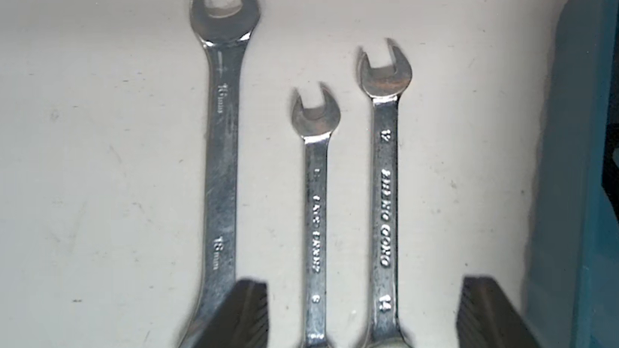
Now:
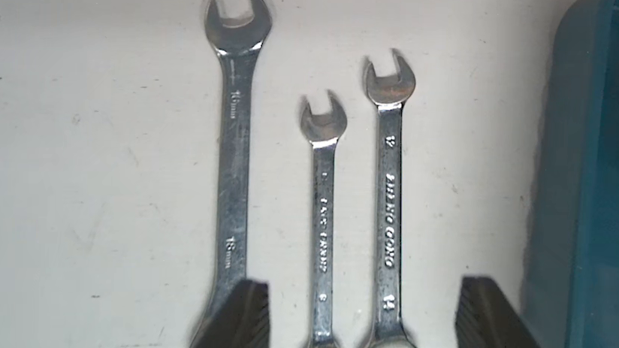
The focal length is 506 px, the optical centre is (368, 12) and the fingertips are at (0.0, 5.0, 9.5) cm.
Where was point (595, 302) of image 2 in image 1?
[599, 301]
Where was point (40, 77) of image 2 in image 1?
[16, 71]
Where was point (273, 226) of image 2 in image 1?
[263, 225]
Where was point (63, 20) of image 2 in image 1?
[39, 11]
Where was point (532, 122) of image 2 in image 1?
[534, 114]
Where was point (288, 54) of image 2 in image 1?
[278, 45]
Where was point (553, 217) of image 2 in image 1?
[555, 212]
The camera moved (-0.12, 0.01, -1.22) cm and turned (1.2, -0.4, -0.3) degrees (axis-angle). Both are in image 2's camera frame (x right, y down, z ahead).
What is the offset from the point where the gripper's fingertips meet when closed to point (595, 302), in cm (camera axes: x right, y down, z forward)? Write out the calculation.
Match in image 1: (599, 301)
Lens distortion: small, but non-square pixels can throw off triangulation
Estimated depth: about 25.7 cm
Right of the camera: about 11.6 cm
Down from the camera: about 13.8 cm
Offset = (right, down, depth) - fingertips = (11.6, 13.8, 25.7) - (0.0, 5.0, 9.5) = (11.6, 8.8, 16.2) cm
If I closed now, would that point be between the fingertips? no
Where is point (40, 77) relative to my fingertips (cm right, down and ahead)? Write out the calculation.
Match in image 1: (16, 71)
Lens distortion: small
Without the rotation = (16, 71) rotated by (-1.2, 0.4, 0.3) degrees = (20, 80)
Parallax in x = 20 - 40 = -20 px
Pixels from centre = 20 - 368 = -348 px
Depth = (focal length * move right - pixels from centre * move ahead) / parallax = (506 * (-0.12) - (-348) * (-1.22)) / (-20) = (-60.72 - 424.56) / (-20) = -485.28 / (-20) = 24.3 cm
Right of the camera: about -15.8 cm
Down from the camera: about 2.9 cm
Offset = (right, down, depth) - fingertips = (-15.8, 2.9, 24.3) - (0.0, 5.0, 9.5) = (-15.8, -2.1, 14.8) cm
If I closed now, would that point be between the fingertips? no
